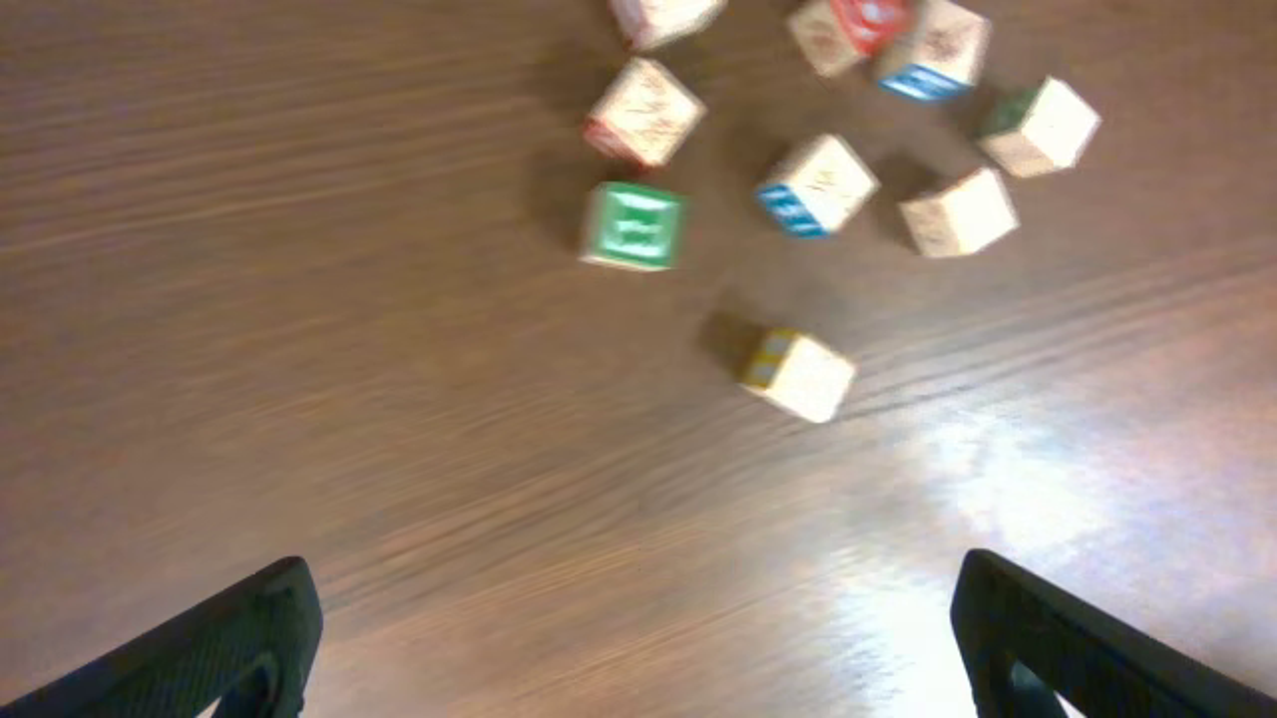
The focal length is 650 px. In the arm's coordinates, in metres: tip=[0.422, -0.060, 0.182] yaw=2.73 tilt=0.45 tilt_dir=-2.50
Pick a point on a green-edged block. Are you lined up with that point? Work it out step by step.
Green-edged block: pixel (635, 212)
Where the gripper would land: (536, 408)
Offset right in the image ≈ 0.036 m
Offset up in the image ≈ 0.081 m
Image right, in the arm's axes = (cos(yaw), sin(yaw)) = (cos(2.73), sin(2.73)) = (-0.916, 0.400)
Image up, in the arm's axes = (-sin(yaw), cos(yaw)) = (-0.400, -0.916)
Move = offset right * image right + offset up * image up = 0.036 * (-0.916, 0.400) + 0.081 * (-0.400, -0.916) = (-0.065, -0.060) m
Goal = tip + move = (0.422, -0.060) + (-0.065, -0.060) = (0.357, -0.120) m
Distance to move = sqrt((-0.065)^2 + (-0.060)^2) = 0.088 m
Lined up (within 0.02 m)? 0.088 >= 0.02, so no
